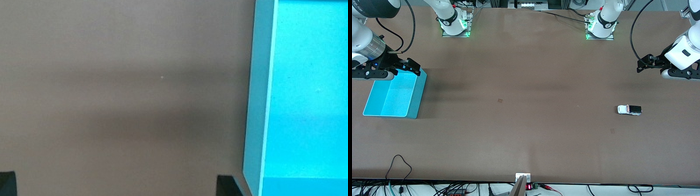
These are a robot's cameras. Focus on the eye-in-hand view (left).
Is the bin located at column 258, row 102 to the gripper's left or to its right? Right.
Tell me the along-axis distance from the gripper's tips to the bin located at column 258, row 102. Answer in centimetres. 32.0 centimetres.
